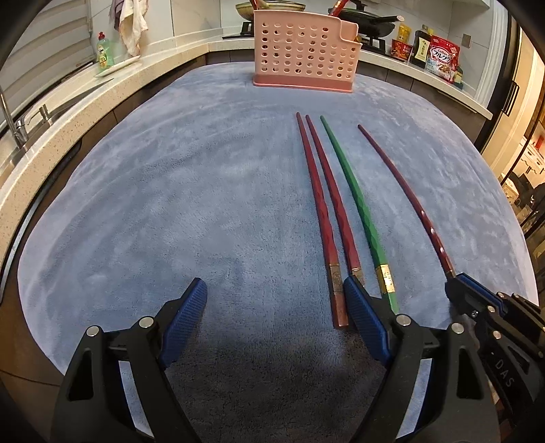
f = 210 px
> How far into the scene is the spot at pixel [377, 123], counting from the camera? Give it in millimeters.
Depth: 249 millimeters.
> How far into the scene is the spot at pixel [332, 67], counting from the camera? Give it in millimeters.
Depth: 279 millimeters.
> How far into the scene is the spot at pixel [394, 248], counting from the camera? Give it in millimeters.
Depth: 135 millimeters.
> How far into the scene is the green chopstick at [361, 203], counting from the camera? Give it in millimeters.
Depth: 153 millimeters.
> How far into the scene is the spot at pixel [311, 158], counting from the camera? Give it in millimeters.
Depth: 184 millimeters.
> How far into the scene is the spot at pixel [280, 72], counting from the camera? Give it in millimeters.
Depth: 287 millimeters.
